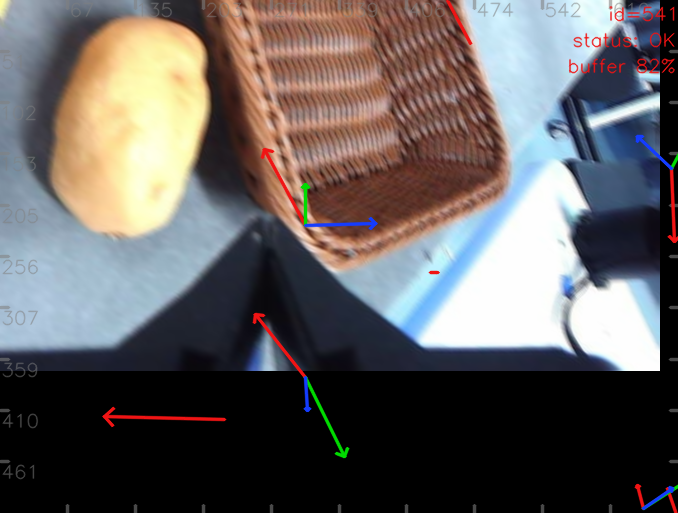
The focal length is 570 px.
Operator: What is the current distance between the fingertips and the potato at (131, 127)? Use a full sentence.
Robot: Right now, the potato at (131, 127) is 0.099m from the gripper tips.
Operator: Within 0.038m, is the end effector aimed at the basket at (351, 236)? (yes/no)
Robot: no
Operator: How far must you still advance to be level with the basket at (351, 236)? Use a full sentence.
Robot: Projected onto the approach axis, the distance from the fingertips to the basket at (351, 236) comes to 0.111m.
